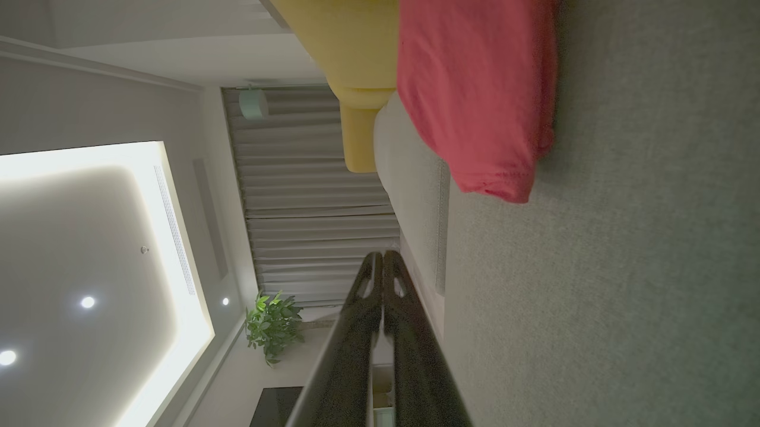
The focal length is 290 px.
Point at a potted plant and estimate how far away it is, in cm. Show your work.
Position in the image: (273, 322)
Edge pixels: (248, 343), (294, 306)
Apparent size = sqrt((294 - 248)^2 + (343 - 306)^2) = 59 px
Physical size ≈ 66.5 cm
Depth = focal length * physical size / apparent size = 290 * 66.5 / 59 = 326.9 cm
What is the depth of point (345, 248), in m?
3.994
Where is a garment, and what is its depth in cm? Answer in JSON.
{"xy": [475, 89], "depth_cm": 17.8}
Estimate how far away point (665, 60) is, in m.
0.102
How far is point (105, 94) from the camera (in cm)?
203.9
